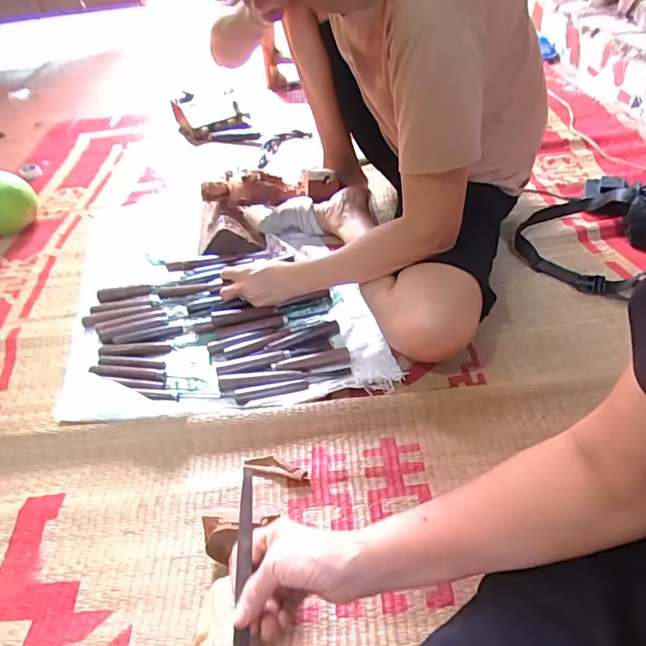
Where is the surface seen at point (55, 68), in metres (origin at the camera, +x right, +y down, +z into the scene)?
(-0.909, -0.865, 1.626)

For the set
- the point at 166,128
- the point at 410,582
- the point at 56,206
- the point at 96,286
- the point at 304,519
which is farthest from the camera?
the point at 166,128

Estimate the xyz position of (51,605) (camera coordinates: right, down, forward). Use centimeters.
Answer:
(-28.3, 29.5, 50.0)

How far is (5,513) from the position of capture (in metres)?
0.569

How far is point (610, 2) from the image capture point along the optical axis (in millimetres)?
1310

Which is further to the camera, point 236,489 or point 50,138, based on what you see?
point 50,138

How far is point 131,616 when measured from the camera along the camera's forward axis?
488mm

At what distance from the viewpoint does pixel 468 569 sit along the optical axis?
36.6 cm

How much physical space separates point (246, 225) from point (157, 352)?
0.996ft

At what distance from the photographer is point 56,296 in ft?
2.776

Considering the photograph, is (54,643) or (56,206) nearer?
(54,643)

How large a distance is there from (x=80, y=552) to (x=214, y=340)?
1.048 ft

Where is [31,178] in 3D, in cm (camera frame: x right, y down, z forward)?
(-69.1, -34.2, 113.5)

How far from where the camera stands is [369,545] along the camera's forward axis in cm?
37.9

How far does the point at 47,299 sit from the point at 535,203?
0.930 m

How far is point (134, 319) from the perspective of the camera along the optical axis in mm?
778

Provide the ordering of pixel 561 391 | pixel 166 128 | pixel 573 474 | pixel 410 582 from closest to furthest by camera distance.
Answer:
pixel 573 474
pixel 410 582
pixel 561 391
pixel 166 128

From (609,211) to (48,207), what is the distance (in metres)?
1.140

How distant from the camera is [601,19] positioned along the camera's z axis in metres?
1.285

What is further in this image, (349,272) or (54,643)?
(349,272)

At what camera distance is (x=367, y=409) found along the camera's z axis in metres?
0.625

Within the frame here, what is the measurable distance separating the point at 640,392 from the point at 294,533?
28.7cm

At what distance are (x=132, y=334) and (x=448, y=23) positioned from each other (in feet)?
1.960
